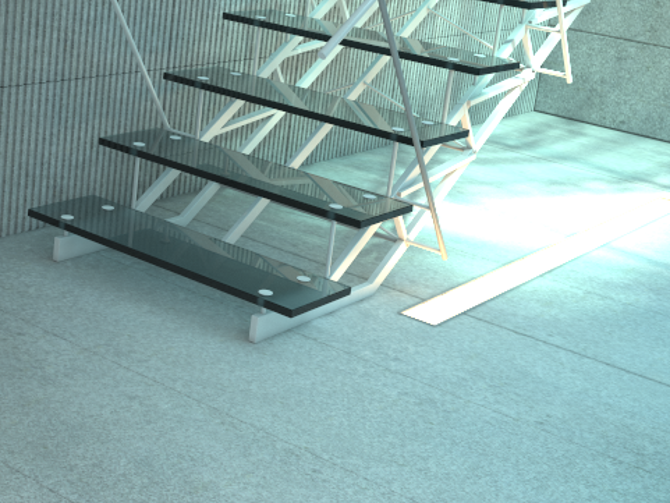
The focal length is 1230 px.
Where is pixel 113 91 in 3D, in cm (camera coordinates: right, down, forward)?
(-61, -44, 336)

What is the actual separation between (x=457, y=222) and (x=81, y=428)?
1852 millimetres

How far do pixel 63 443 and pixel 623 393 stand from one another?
4.08 feet

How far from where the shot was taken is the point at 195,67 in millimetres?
3643

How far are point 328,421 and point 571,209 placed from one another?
1.97m

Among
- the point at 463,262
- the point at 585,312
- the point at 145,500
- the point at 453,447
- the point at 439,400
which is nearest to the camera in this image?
the point at 145,500

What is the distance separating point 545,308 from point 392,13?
5.40ft

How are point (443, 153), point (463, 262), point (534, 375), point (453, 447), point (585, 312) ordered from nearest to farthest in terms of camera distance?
1. point (453, 447)
2. point (534, 375)
3. point (585, 312)
4. point (463, 262)
5. point (443, 153)

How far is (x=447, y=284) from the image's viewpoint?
10.8 ft

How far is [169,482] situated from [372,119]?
128cm

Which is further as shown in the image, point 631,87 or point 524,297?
point 631,87

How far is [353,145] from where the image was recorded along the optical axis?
4.52m

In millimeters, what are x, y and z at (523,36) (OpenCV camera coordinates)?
(524, -599, 3452)

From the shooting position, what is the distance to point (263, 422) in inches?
94.2

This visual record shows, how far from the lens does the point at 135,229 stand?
9.96ft

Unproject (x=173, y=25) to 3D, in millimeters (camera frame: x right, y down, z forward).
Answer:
(-464, -649, 3494)

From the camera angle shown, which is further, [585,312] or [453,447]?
[585,312]

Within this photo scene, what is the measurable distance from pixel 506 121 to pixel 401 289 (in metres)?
2.40

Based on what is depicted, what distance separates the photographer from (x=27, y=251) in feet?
10.2

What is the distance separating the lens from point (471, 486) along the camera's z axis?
2.27 metres

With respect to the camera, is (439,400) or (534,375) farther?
(534,375)

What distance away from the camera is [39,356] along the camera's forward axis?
8.30ft

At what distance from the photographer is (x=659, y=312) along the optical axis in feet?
10.9
